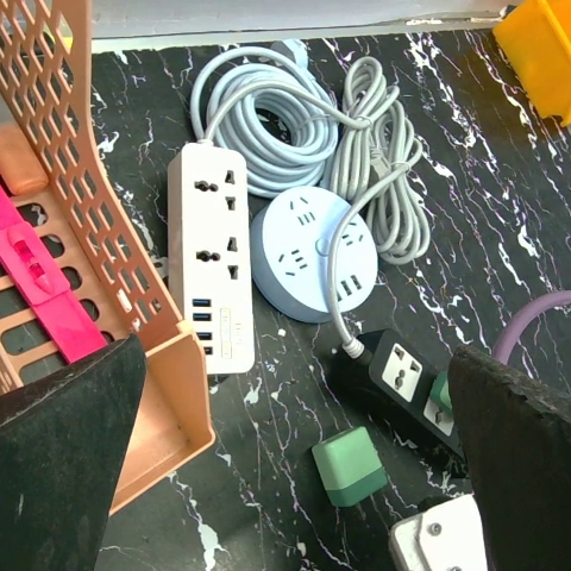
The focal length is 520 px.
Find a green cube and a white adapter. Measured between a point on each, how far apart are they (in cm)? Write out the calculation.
Green cube: pixel (349, 466), depth ≈ 36.3 cm
White adapter: pixel (209, 211), depth ≈ 35.0 cm
Difference across the image ≈ 20.3 cm
Depth difference = 36.3 − 35.0 = 1.3 cm
Distance = √(difference across the image² + depth difference²) = √(20.3² + 1.3²) = 20.3 cm
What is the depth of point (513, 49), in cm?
71.2
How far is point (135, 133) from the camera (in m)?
0.39
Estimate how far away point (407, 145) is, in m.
0.51
